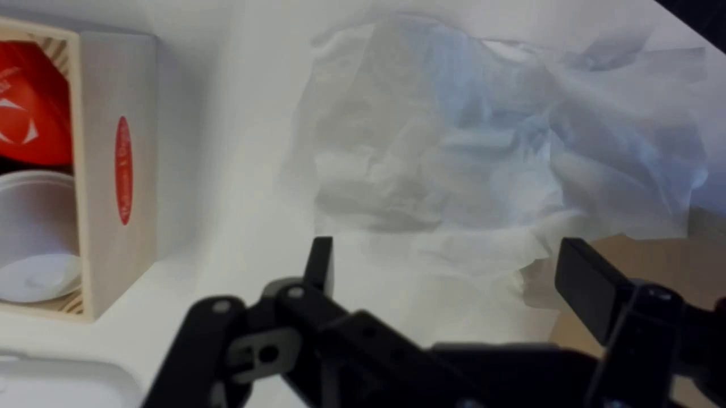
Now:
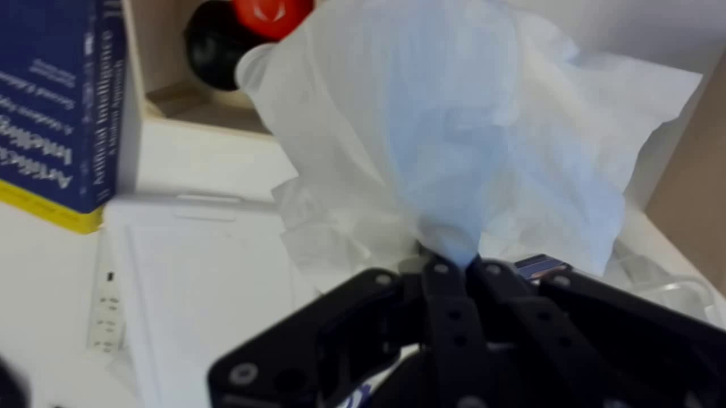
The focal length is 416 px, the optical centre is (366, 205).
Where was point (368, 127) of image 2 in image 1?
out of view
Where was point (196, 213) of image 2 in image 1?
out of view
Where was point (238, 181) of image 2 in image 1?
[8, 333]
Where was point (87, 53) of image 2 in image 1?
out of view
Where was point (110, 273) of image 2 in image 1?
out of view
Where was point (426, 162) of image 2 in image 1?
out of view
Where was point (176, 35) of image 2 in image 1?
out of view
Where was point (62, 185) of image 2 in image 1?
out of view
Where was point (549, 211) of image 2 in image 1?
out of view
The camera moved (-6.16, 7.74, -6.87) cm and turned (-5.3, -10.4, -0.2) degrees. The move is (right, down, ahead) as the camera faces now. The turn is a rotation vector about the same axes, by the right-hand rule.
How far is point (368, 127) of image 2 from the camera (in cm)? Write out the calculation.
In image 1: out of view, so can't triangulate
Estimated depth ≈ 13.7 cm
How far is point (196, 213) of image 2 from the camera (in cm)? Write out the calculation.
In image 1: out of view, so can't triangulate
Estimated depth ≈ 38.2 cm
